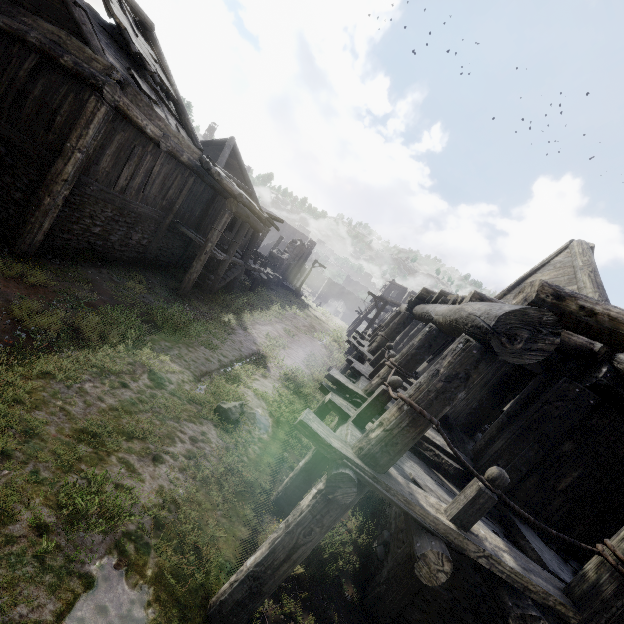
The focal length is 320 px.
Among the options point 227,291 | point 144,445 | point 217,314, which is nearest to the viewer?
point 144,445

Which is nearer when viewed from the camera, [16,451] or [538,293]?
[538,293]

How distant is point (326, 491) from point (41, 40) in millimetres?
12493

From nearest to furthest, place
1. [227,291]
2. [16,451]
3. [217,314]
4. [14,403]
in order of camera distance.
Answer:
[16,451] < [14,403] < [217,314] < [227,291]

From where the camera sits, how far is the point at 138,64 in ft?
34.8

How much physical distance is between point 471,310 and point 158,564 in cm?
486

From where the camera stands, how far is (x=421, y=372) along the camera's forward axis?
12284 millimetres

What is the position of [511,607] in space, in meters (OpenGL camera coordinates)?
(1.84, -2.72, -2.94)

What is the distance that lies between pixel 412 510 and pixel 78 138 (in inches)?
426

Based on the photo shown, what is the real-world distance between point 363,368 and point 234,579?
492cm

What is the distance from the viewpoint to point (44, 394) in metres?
5.03

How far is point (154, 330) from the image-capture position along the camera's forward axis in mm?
9322

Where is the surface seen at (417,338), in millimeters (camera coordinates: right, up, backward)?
(1913, -489, -5766)

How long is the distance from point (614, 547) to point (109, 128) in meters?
12.8

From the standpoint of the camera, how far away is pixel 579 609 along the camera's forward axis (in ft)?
9.61

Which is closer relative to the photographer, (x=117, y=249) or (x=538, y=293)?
(x=538, y=293)

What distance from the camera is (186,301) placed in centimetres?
1330

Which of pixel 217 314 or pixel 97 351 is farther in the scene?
pixel 217 314

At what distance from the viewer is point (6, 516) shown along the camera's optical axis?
11.2 ft

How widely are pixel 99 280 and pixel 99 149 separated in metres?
3.82

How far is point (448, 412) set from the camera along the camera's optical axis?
816cm

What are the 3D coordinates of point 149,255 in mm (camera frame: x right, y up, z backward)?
(-6911, 2414, -13589)

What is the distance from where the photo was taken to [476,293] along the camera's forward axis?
18.1 feet
